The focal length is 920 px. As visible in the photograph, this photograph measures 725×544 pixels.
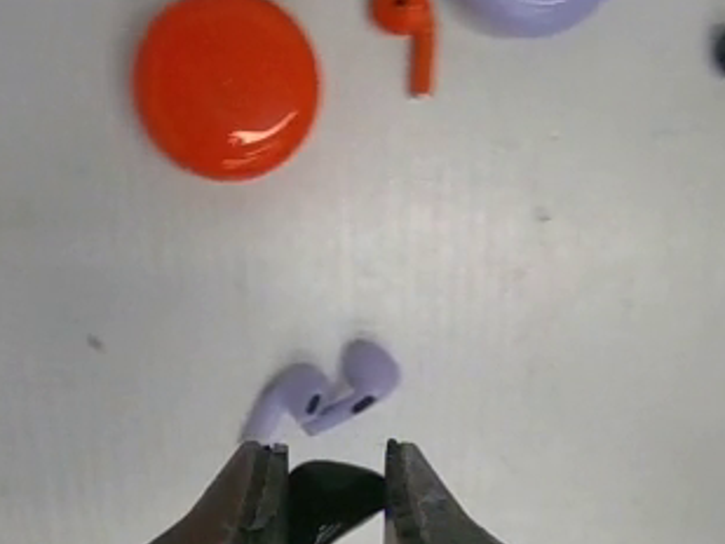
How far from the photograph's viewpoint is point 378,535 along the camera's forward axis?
278 millimetres

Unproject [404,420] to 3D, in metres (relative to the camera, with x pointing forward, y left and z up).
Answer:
(0.275, -0.013, -0.045)

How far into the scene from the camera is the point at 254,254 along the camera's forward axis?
0.858 feet

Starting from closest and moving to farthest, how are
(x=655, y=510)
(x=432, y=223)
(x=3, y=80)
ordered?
(x=3, y=80) → (x=432, y=223) → (x=655, y=510)

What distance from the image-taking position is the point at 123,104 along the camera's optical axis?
25.1 centimetres

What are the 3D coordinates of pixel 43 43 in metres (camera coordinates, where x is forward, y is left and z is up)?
(0.245, 0.084, 0.060)

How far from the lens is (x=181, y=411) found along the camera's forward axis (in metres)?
0.263

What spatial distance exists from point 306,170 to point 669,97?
10.9cm

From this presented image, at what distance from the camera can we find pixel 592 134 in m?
0.274

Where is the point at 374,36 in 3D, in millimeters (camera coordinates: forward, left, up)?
(260, -3, 65)

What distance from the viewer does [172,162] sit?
10.02 inches

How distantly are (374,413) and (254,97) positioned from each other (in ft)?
0.324

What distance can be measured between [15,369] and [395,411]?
0.361 ft

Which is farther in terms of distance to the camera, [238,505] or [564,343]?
[564,343]

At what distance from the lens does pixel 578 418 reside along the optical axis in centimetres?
28.4

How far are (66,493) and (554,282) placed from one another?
6.17 inches

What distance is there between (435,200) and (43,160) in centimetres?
10.9

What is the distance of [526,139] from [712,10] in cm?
6.6

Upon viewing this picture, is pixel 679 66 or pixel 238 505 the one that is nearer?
pixel 238 505

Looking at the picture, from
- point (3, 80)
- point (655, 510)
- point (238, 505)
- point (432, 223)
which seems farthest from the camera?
point (655, 510)

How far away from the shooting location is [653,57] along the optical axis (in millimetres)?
274

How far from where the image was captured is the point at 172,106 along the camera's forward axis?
23.6 cm

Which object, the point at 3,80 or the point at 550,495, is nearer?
the point at 3,80
